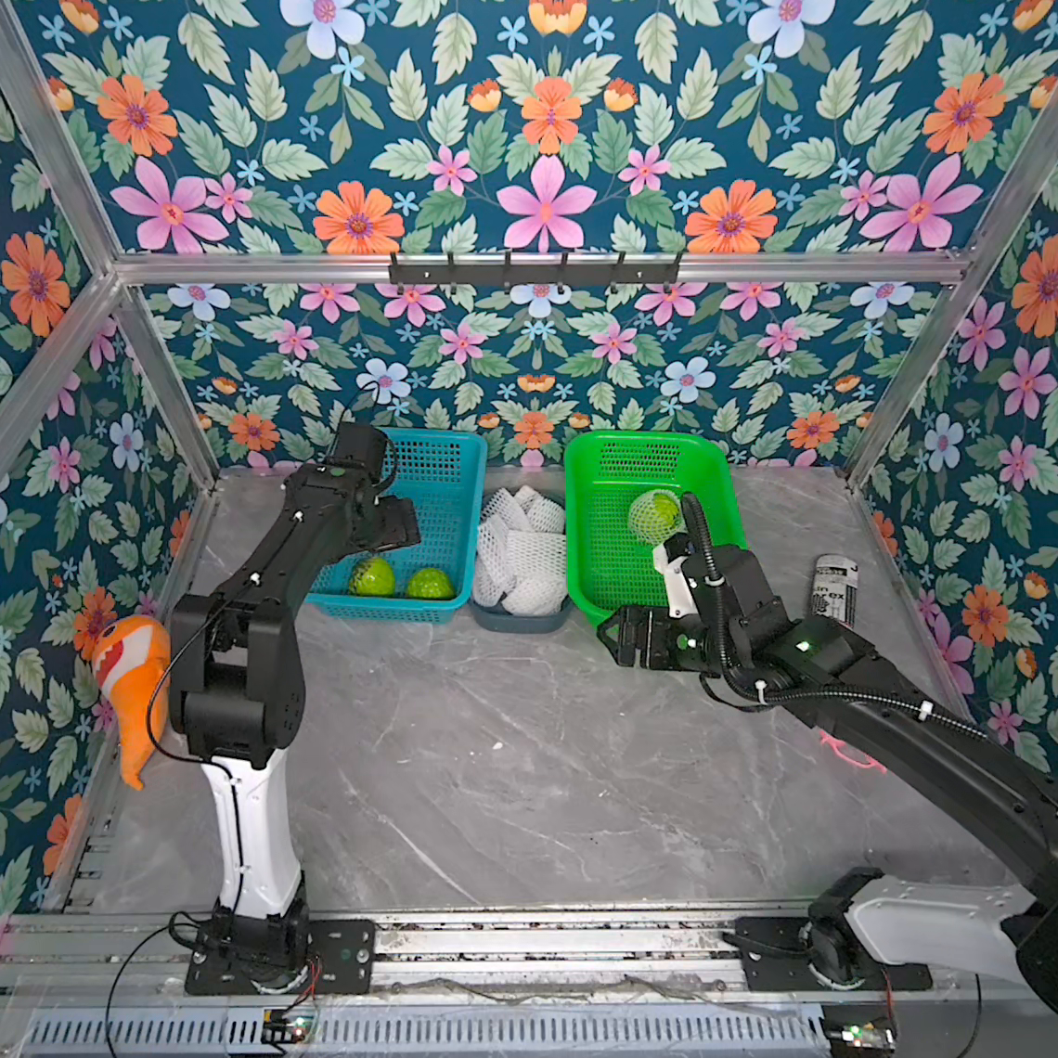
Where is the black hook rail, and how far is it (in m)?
(507, 272), 0.935 m
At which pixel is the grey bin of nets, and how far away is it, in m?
(488, 619), 1.011 m
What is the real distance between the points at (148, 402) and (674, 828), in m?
1.00
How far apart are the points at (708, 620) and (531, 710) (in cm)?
39.0
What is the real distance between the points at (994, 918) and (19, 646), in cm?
98.9
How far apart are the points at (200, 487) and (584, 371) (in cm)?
73.0
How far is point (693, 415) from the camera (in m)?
1.17
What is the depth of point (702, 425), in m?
1.19
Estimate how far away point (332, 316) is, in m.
1.02
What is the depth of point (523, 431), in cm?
119.7
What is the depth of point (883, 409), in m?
1.15
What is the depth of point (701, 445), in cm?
114.6
